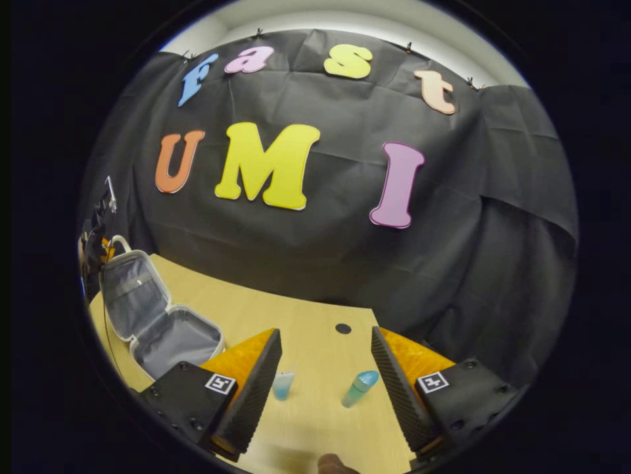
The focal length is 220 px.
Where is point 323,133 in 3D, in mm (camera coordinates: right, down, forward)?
(22, -395, 646)

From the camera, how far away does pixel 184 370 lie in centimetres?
6.4

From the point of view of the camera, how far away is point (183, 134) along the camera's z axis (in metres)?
0.679

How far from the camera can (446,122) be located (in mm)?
610

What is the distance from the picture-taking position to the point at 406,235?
72.5 cm

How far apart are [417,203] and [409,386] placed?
740mm

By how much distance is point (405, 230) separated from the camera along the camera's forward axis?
720mm

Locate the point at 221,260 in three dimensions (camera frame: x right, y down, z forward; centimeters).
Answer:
(-36.2, 9.4, 77.2)

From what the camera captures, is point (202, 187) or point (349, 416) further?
point (202, 187)

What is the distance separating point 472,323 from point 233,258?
106.7cm

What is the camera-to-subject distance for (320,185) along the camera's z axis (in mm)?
685

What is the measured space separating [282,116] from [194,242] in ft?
2.041

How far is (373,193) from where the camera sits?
678 millimetres

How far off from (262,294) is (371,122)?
80.3cm

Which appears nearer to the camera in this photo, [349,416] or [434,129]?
[349,416]

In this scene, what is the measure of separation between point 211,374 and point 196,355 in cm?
45.1

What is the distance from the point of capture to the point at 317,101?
0.624 m

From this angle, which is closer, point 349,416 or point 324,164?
point 349,416

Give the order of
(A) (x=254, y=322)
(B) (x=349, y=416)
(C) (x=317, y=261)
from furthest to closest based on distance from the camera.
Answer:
(C) (x=317, y=261) > (A) (x=254, y=322) > (B) (x=349, y=416)

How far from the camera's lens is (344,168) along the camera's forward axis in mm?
667

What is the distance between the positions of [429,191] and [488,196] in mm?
321

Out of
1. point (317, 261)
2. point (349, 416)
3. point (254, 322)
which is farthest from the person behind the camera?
point (317, 261)

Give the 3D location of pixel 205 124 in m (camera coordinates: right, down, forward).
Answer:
(-0.432, -0.515, 0.657)
